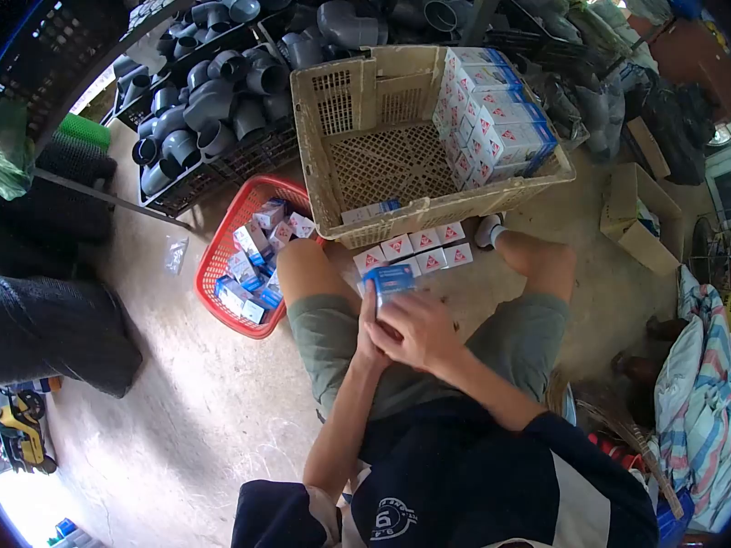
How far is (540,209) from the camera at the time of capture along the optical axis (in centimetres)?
97.0

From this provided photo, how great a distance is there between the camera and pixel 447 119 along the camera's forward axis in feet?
1.930

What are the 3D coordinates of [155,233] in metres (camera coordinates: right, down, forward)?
(-0.893, -0.176, 0.939)

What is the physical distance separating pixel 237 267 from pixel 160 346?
0.659 meters

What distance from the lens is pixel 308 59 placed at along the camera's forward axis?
62.2cm

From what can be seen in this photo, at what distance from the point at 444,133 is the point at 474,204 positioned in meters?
0.251

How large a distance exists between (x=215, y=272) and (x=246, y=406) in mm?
548

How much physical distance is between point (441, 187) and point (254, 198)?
569 mm

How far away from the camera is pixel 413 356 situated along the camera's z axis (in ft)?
1.153

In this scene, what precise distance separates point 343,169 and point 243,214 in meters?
0.384

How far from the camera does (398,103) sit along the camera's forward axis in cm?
60.5

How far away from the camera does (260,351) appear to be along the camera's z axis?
96.8 centimetres

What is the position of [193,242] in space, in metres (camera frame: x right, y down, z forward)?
(-0.727, -0.136, 1.019)

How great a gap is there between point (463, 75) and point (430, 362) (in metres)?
0.528

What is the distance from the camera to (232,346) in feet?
3.167

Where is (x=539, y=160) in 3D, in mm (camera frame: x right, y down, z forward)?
(347, -230, 452)

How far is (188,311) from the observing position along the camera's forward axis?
995mm

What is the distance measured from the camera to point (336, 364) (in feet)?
1.426
